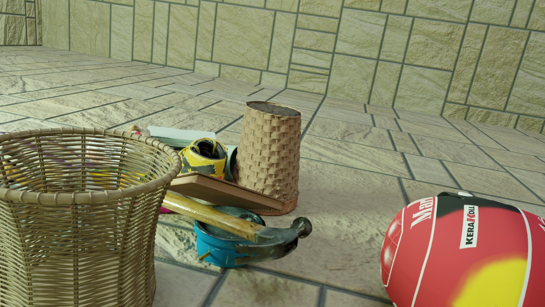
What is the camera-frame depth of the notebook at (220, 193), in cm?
68.7
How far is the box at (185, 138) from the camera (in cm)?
113.3
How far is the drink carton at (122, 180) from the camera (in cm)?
78.0
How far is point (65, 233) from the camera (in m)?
0.618
